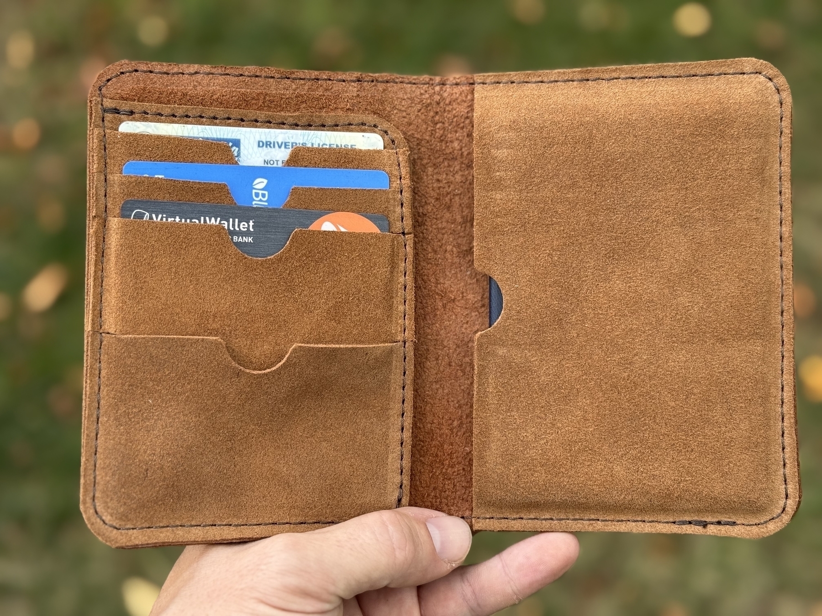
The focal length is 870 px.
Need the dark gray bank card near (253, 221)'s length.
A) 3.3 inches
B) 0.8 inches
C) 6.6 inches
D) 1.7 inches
A)
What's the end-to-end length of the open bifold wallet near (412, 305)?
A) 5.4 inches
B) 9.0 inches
B)
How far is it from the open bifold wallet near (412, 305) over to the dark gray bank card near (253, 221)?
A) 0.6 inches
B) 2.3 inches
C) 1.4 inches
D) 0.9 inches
B)
